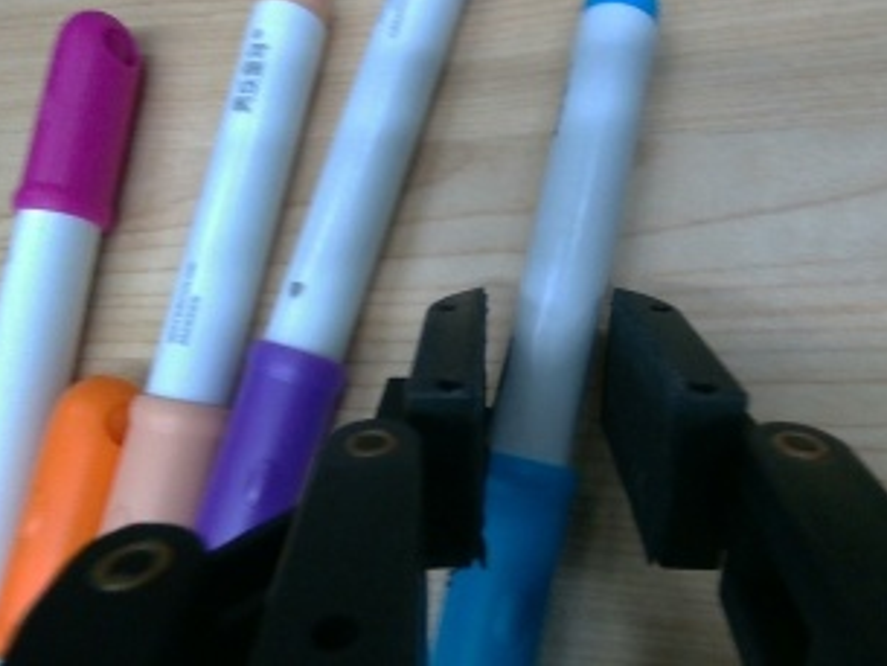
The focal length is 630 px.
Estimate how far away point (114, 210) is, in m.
0.138
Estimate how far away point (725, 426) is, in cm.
6.9
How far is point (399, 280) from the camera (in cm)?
12.3
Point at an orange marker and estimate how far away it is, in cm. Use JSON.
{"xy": [77, 463], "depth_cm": 11.0}
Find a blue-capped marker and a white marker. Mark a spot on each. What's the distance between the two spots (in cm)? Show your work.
Blue-capped marker: at (501, 591), depth ≈ 8.1 cm
White marker: at (178, 411), depth ≈ 10.9 cm
Gap across the image ≈ 5.8 cm
Depth gap = 10.9 - 8.1 = 2.8 cm
Distance = √(gap across the image² + depth gap²) = √(5.8² + 2.8²) = 6.4 cm
